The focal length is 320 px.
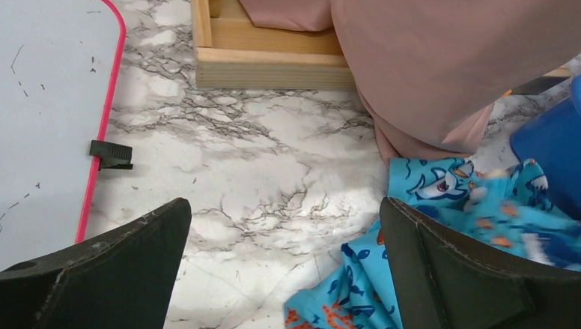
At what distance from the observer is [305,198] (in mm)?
363

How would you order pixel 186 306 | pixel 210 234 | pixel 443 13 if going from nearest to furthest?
pixel 443 13
pixel 186 306
pixel 210 234

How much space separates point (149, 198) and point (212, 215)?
0.204 ft

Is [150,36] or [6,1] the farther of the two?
[150,36]

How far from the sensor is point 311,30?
42.6cm

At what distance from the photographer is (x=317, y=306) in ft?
0.967

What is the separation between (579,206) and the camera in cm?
42.1

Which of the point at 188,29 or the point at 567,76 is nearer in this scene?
the point at 188,29

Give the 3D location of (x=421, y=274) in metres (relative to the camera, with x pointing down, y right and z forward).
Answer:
(0.034, 0.041, 0.099)

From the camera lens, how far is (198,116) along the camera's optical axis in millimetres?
359

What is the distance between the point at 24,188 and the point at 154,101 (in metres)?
0.152

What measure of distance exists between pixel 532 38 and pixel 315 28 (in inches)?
11.40

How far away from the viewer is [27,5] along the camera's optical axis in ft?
0.819

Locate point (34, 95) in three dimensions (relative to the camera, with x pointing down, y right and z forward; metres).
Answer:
(-0.051, -0.190, 0.245)

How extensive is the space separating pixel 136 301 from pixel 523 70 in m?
0.242

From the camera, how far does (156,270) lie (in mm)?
113

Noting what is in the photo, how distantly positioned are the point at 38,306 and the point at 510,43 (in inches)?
9.47

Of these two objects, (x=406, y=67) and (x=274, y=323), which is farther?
(x=274, y=323)

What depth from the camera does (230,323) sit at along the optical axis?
0.302m

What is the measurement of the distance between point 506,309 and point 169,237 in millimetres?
109

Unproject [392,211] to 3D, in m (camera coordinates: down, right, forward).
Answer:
(0.019, 0.042, 0.130)

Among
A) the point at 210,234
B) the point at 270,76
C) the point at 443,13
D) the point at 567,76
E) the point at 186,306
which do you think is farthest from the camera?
the point at 567,76

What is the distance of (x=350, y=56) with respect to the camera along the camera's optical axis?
322mm
